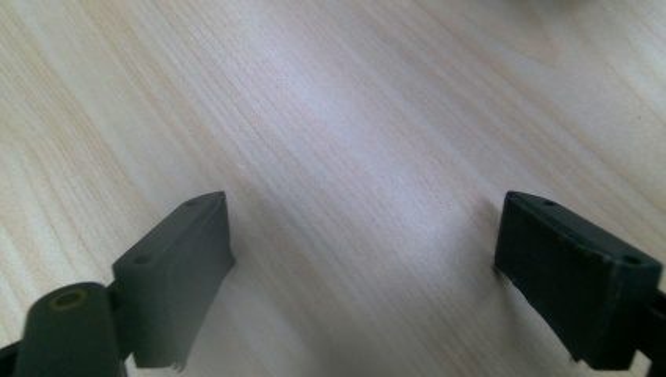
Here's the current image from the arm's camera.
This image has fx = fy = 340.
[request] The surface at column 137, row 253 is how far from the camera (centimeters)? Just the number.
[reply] 6.2
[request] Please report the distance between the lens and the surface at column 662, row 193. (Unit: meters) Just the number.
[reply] 0.105
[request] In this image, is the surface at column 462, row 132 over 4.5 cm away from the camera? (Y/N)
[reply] Y.
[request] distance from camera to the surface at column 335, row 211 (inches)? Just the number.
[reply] 4.1
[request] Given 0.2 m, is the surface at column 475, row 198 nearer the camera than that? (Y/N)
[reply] Y.
